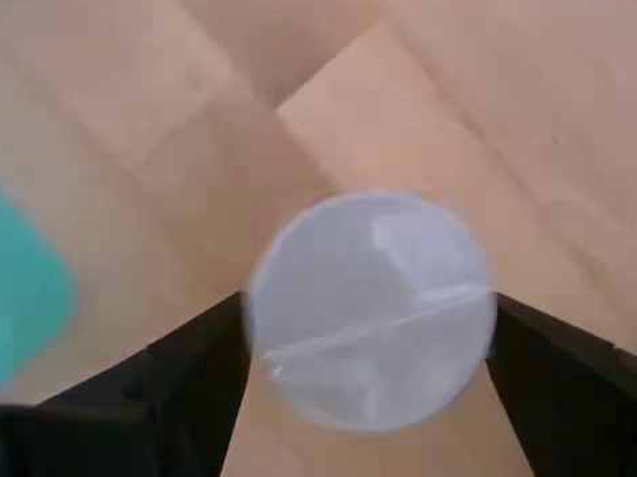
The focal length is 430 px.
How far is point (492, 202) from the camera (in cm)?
15.3
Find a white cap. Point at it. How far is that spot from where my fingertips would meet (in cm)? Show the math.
Where the fingertips would meet: at (376, 308), depth ≈ 10.9 cm
White cap: at (372, 307), depth ≈ 8.8 cm
Ahead = object depth − fingertip depth = 8.8 − 10.9 = -2.1 cm
Right of the fingertips ≈ -0.3 cm
Down from the fingertips ≈ -0.4 cm
Straight-line distance = √(ahead² + right² + down²) = √((-2.1)² + (-0.3)² + (-0.4)²) = 2.2 cm
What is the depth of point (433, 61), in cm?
14.7
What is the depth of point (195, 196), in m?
0.147
